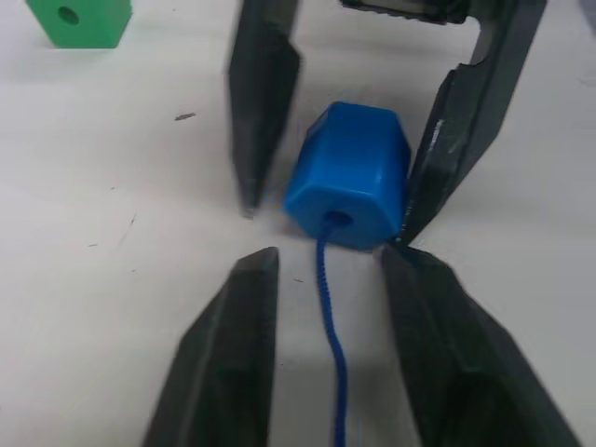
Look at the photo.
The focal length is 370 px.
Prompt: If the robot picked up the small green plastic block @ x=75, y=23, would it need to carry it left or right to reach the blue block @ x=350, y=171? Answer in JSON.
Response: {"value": "right"}

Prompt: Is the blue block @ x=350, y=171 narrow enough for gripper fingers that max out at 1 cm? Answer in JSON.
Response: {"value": false}

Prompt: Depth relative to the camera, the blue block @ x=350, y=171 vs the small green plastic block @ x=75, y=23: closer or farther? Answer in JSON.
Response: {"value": "closer"}

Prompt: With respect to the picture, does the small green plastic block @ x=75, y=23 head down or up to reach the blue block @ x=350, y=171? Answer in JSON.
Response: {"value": "down"}

